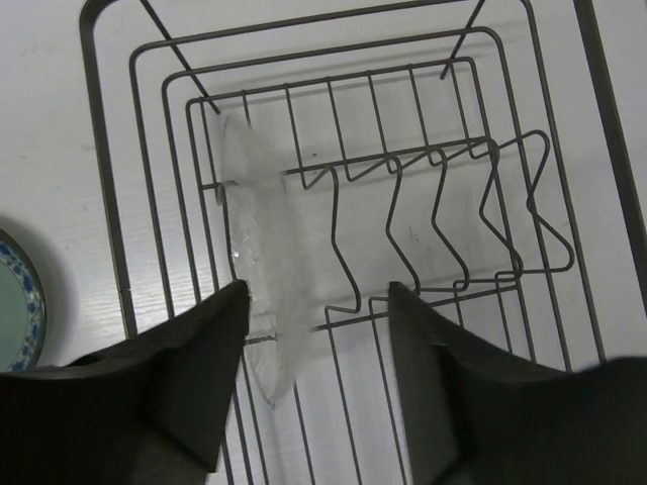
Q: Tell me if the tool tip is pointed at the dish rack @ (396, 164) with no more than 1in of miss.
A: No.
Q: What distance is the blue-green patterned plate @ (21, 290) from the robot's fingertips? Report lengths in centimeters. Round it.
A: 25cm.
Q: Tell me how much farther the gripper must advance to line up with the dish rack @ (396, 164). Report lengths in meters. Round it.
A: 0.15m.
